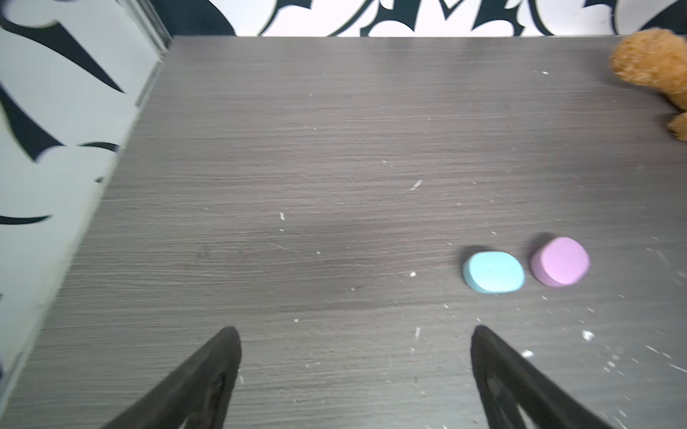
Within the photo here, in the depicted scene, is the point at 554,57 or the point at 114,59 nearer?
the point at 114,59

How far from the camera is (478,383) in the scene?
3.51 inches

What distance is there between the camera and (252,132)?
14.84 inches

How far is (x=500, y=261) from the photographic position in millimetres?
269

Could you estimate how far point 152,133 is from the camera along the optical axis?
1.218ft

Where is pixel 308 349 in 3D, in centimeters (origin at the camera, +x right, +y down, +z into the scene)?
(-4.3, 13.9, 24.7)

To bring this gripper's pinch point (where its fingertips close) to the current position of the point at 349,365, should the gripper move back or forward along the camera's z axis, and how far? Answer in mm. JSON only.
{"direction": "forward", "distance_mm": 147}

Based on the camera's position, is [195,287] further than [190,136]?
No

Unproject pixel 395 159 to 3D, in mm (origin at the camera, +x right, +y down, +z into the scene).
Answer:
(68, -65, 357)

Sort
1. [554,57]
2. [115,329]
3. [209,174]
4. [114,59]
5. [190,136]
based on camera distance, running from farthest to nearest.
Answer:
1. [554,57]
2. [114,59]
3. [190,136]
4. [209,174]
5. [115,329]

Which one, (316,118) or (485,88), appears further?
(485,88)

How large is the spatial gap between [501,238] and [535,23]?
507mm

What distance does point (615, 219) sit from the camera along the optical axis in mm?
320

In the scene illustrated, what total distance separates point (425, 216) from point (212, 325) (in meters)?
0.28

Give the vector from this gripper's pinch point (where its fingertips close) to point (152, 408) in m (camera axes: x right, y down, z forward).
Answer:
(-0.048, -0.004, -0.037)

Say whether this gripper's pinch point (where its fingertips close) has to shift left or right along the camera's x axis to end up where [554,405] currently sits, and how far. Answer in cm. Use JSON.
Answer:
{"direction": "right", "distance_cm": 5.0}

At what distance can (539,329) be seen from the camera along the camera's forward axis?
0.26m

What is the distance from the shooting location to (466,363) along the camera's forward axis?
245mm

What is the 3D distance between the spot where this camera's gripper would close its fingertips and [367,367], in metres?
0.18

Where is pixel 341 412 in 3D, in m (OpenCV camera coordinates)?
(-0.008, 0.182, 0.225)

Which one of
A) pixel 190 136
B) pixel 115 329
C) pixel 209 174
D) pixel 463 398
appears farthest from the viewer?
pixel 190 136

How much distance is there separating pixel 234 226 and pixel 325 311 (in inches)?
6.03

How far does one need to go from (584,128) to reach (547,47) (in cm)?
21.5

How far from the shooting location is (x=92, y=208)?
1.028ft

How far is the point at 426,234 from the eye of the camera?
30.5cm

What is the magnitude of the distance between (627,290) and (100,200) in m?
0.66

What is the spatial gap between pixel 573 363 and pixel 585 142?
0.31m
